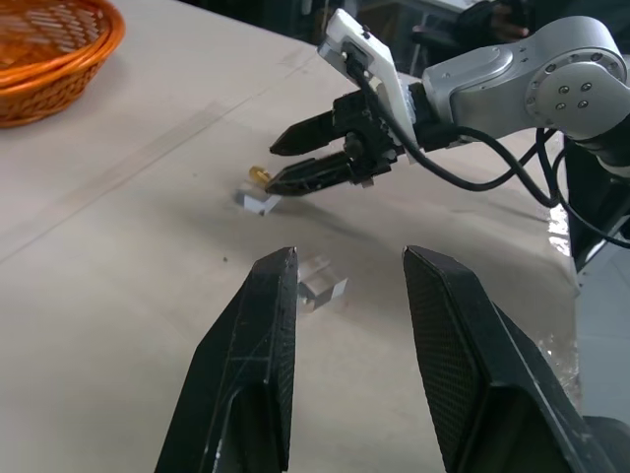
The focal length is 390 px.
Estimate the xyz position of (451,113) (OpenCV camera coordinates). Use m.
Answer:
(0.090, -0.083, 0.258)

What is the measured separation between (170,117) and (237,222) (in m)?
0.172

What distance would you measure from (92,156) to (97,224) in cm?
9.0

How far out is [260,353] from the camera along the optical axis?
2.50 inches

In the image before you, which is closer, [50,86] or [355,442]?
[355,442]

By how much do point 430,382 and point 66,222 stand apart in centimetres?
29.3

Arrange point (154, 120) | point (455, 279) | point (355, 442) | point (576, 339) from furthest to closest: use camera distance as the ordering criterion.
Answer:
point (154, 120) > point (576, 339) > point (355, 442) > point (455, 279)

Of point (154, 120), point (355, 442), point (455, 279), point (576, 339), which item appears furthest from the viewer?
point (154, 120)

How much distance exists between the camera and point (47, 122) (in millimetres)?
363

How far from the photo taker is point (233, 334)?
0.221 feet

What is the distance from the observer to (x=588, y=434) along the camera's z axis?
0.189 feet

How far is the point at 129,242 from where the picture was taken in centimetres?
27.9

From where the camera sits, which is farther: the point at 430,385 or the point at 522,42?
the point at 522,42

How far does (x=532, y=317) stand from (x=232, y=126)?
0.330 meters

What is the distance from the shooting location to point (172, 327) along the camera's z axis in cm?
23.7

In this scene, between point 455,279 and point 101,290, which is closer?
point 455,279

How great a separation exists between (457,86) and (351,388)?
7.87 inches

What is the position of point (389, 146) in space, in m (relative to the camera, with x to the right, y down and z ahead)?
(0.051, -0.063, 0.268)

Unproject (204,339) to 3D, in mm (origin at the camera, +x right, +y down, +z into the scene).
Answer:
(-20, 18, 68)

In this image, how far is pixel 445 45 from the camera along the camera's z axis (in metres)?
0.971

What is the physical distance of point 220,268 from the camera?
27.5cm

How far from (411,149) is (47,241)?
0.847 feet

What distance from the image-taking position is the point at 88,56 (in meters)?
0.335
